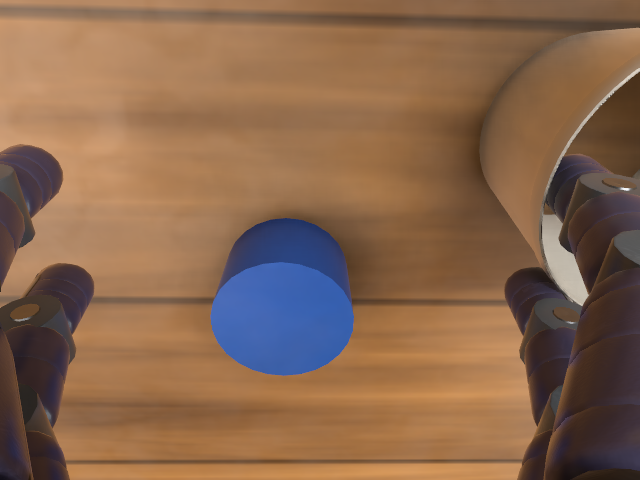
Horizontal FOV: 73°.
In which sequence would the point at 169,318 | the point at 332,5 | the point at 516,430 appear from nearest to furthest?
the point at 332,5, the point at 169,318, the point at 516,430

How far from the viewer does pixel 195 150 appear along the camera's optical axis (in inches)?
7.80

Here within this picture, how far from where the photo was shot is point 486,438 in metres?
0.298

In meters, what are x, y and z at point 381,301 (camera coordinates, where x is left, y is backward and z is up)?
(-0.034, -0.241, -0.034)

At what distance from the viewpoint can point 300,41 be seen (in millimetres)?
177

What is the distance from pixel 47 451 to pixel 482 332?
0.222 metres

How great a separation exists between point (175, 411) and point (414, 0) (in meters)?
0.268

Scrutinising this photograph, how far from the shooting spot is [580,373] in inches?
2.41

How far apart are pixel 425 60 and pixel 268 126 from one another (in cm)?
7.3

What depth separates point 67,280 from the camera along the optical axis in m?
0.150

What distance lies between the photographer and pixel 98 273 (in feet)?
0.750

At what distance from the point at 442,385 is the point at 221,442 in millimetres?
154

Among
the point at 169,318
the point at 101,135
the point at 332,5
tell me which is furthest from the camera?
the point at 169,318

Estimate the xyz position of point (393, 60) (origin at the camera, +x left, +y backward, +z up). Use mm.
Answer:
(-31, -181, 76)

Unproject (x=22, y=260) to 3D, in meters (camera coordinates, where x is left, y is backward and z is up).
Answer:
(0.155, -0.224, -0.011)

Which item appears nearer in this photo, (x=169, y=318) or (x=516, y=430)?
(x=169, y=318)

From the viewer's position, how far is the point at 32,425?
98 mm

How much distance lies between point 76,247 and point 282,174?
0.374 ft

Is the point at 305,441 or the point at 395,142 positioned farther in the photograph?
the point at 305,441

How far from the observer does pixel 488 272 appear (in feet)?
0.764

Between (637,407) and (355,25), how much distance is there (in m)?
0.166

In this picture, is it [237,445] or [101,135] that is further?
[237,445]

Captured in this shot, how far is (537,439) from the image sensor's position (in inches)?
4.01
